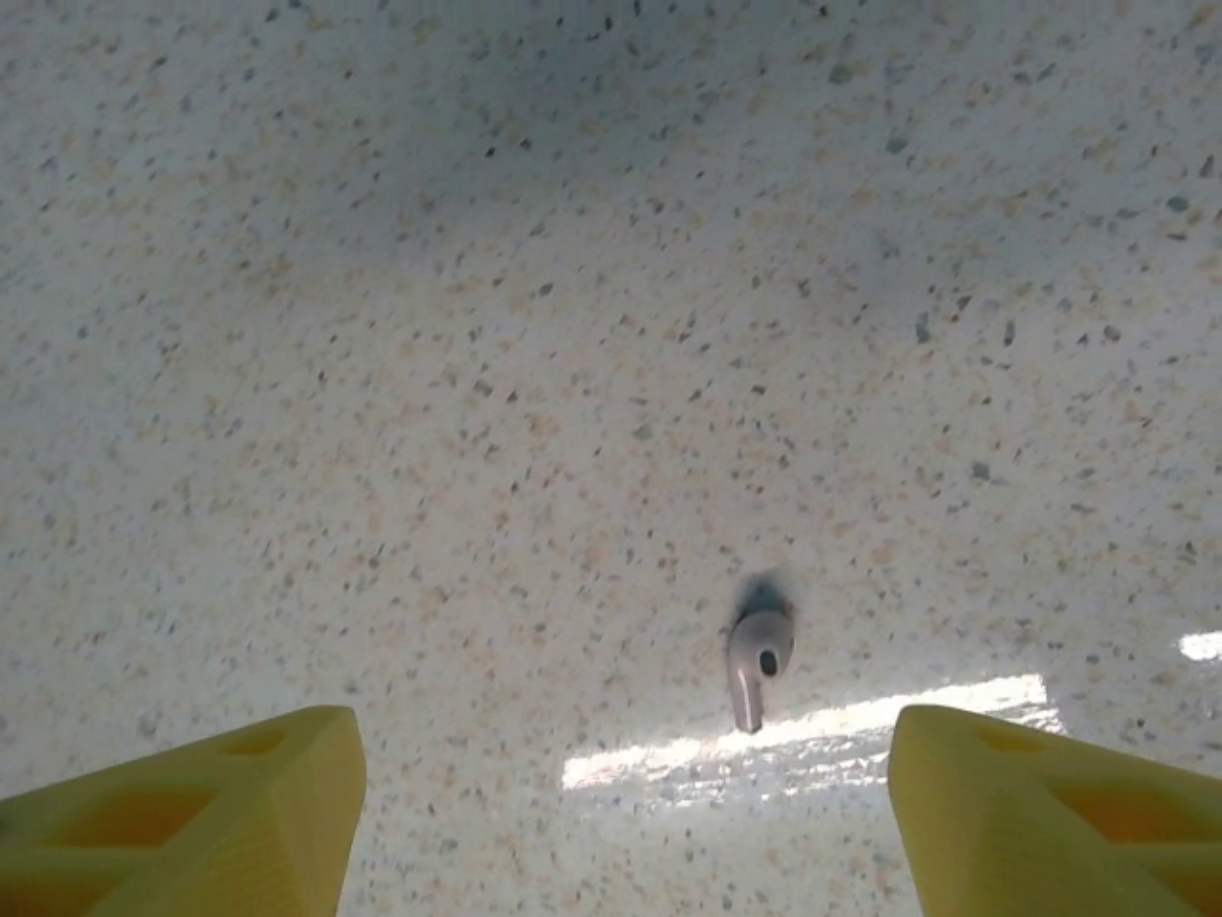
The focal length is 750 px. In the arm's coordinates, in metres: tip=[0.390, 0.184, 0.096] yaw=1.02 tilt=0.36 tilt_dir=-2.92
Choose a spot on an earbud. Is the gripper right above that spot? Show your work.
Earbud: pixel (760, 639)
Going straight down, the gripper lands at: (716, 544)
Offset right in the image ≈ 0.011 m
Offset up in the image ≈ -0.017 m
Image right, in the arm's axes = (cos(yaw), sin(yaw)) = (cos(1.02), sin(1.02)) = (0.523, 0.852)
Image up, in the arm's axes = (-sin(yaw), cos(yaw)) = (-0.852, 0.523)
Move = offset right · image right + offset up · image up = 0.011 · (0.523, 0.852) + (-0.017) · (-0.852, 0.523) = (0.020, 0.000) m
Target = tip + move = (0.390, 0.184) + (0.020, 0.000) = (0.410, 0.184) m
Length of the move = √(0.020² + 0.000²) = 0.02000 m
Lined up (within 0.02 m)? 0.02000 ≥ 0.02, so no
